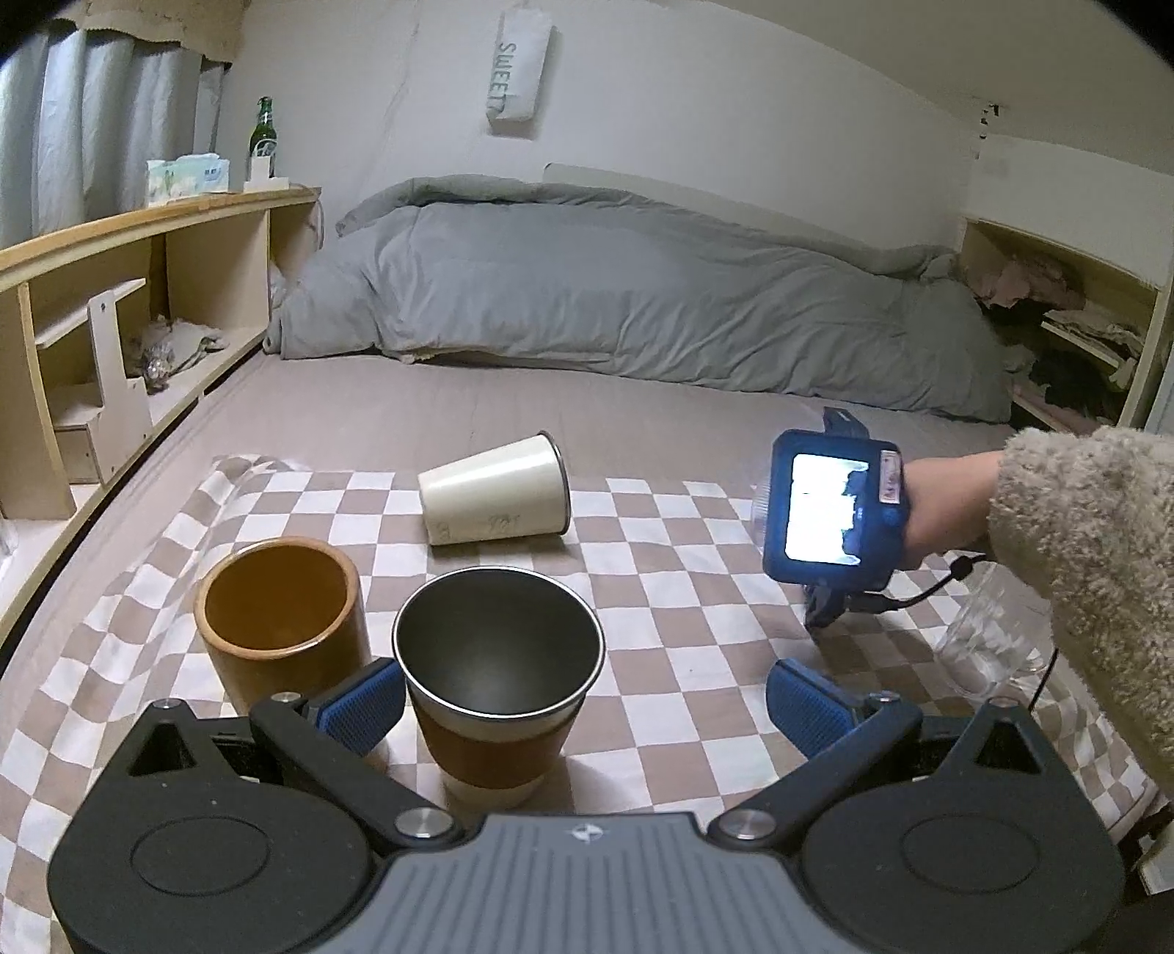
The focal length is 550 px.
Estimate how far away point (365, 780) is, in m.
0.070
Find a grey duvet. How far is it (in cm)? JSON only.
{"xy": [624, 294], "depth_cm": 100.6}
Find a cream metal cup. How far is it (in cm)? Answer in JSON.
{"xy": [496, 494], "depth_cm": 39.2}
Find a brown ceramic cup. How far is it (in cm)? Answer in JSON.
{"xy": [283, 610], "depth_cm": 22.1}
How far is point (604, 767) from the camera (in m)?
0.279
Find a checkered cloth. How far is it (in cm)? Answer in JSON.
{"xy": [698, 588], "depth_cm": 41.8}
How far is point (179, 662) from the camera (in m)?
0.276
